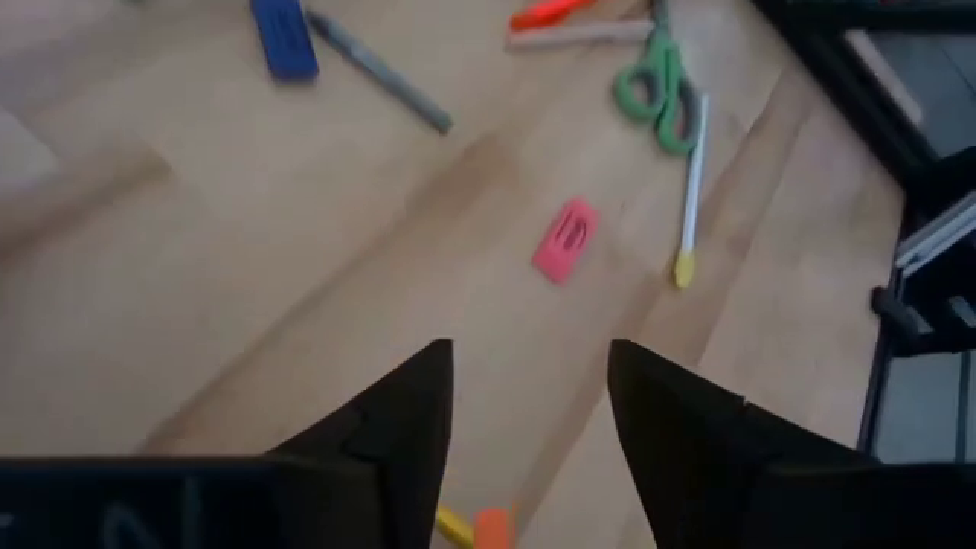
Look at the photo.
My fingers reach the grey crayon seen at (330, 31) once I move 90 millimeters left, 88 millimeters up and 173 millimeters forward.
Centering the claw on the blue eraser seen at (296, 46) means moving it 101 millimeters left and 79 millimeters up.
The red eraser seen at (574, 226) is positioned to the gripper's right.
